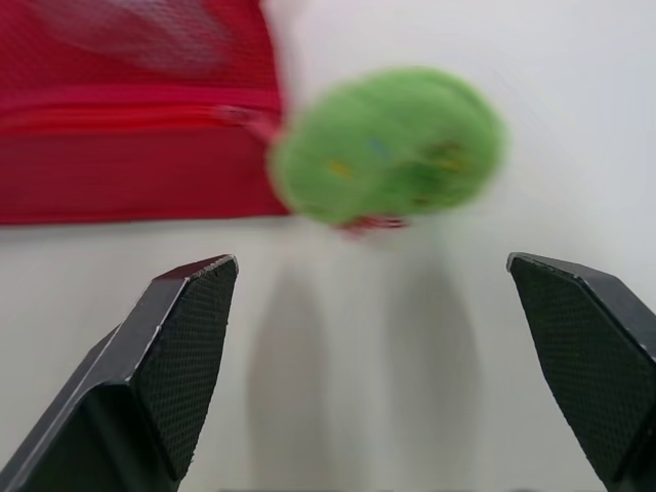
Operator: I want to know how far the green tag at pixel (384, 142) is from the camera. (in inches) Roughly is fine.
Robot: 4
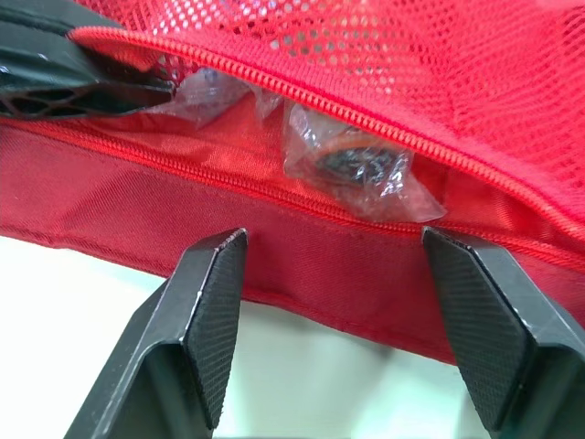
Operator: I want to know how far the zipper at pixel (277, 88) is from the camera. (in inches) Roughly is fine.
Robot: 3
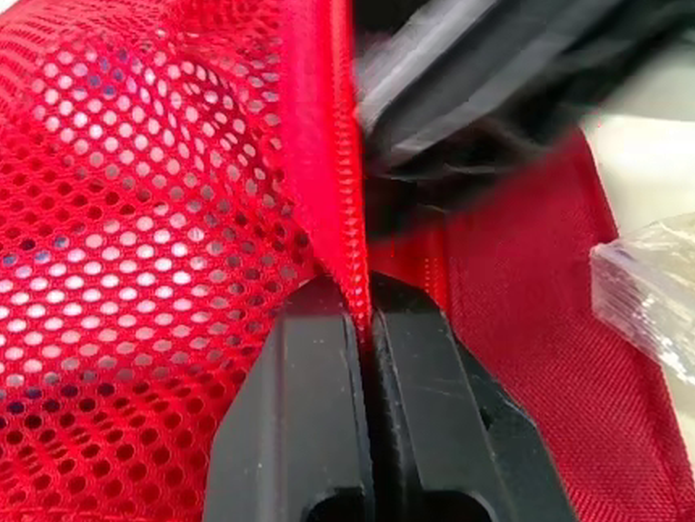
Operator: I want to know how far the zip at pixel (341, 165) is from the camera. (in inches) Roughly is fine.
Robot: 3
